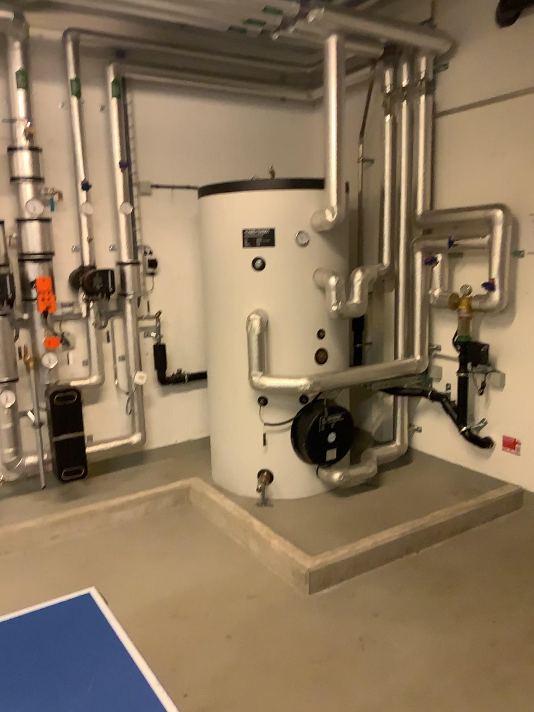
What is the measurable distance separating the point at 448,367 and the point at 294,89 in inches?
99.4

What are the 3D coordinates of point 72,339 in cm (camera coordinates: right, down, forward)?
(-131, -6, 402)

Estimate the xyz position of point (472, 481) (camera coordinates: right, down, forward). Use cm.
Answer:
(133, 86, 381)

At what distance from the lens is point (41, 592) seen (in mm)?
2799

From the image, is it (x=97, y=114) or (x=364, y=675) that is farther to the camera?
(x=97, y=114)

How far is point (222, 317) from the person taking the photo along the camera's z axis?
3.69 meters

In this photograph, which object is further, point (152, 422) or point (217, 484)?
point (152, 422)

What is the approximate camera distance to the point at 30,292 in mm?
3787

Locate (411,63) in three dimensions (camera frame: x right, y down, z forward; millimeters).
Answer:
(901, -1757, 3658)

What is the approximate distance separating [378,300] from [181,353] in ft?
5.02

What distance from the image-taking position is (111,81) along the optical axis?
3.89 metres

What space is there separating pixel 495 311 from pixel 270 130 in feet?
7.51

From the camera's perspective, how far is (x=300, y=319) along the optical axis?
358 centimetres

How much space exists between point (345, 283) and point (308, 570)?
5.56 ft

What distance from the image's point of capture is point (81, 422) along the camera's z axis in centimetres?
377

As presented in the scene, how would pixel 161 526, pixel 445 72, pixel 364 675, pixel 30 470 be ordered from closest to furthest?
pixel 364 675
pixel 161 526
pixel 445 72
pixel 30 470

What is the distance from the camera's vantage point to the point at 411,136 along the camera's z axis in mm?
3877

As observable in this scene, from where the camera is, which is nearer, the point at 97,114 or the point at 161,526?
the point at 161,526

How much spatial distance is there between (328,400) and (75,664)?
2.79 metres

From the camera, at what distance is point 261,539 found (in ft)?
10.2

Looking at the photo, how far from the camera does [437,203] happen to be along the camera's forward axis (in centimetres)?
383

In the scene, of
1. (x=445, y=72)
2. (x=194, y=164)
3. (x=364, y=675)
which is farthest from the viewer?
(x=194, y=164)

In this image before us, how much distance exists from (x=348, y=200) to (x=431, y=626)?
3.05 metres
